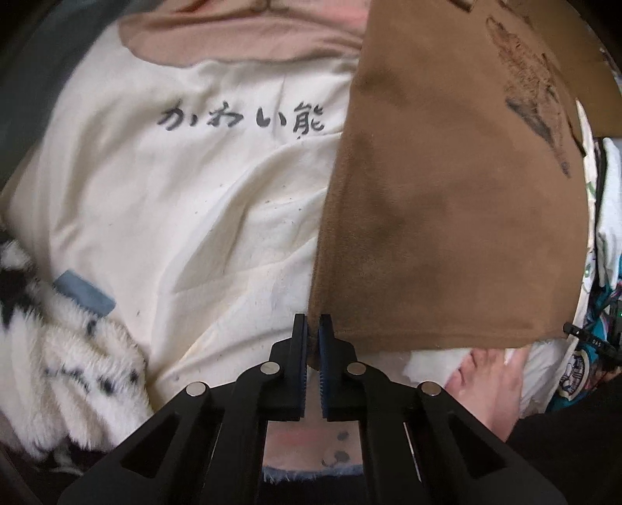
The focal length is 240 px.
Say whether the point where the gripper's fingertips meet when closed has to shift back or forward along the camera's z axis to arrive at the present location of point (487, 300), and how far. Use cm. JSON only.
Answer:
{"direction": "forward", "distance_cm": 3.7}

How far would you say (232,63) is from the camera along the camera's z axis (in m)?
0.10

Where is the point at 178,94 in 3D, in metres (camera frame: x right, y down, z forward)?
(-0.071, -0.089, 0.091)

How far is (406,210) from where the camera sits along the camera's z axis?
5.24 inches

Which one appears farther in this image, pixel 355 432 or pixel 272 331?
pixel 355 432

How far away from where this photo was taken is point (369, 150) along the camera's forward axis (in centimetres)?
12.1

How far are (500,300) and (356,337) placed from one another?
0.514ft

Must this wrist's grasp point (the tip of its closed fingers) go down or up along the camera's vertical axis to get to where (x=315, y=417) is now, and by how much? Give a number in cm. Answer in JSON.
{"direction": "down", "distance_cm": 7.9}

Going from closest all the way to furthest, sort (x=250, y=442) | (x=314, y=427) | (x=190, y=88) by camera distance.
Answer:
(x=250, y=442)
(x=190, y=88)
(x=314, y=427)

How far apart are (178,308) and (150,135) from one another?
0.308 feet

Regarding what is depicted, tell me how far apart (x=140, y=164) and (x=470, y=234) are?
0.714 ft

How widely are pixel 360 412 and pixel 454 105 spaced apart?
198mm

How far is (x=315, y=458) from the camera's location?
15.2cm

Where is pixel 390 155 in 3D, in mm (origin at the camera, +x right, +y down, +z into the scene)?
(45, -60, 124)

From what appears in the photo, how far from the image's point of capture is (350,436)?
161 mm

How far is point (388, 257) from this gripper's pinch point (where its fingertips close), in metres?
0.06

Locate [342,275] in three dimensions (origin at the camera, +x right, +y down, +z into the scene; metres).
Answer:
(0.017, 0.008, 0.131)

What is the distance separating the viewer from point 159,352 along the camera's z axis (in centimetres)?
10.9

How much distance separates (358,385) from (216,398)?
0.165 feet

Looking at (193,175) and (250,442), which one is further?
(193,175)

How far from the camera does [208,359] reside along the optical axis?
0.12 meters

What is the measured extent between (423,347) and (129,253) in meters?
0.20

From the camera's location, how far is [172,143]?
0.10 m

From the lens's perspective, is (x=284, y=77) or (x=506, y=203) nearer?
(x=284, y=77)

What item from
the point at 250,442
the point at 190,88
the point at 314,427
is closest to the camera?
the point at 250,442

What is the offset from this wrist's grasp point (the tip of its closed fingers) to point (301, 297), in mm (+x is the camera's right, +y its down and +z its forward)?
(-5, -15, -5)

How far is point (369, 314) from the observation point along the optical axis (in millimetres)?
140
